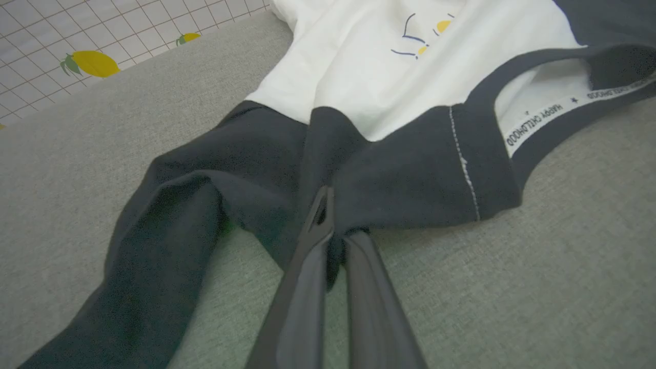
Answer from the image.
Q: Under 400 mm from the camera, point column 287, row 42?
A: yep
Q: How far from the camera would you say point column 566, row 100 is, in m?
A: 0.151 m
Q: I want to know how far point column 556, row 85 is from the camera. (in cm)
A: 15.7 cm
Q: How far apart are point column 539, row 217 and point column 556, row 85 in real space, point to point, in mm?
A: 100 mm
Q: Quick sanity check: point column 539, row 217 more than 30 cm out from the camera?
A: nope
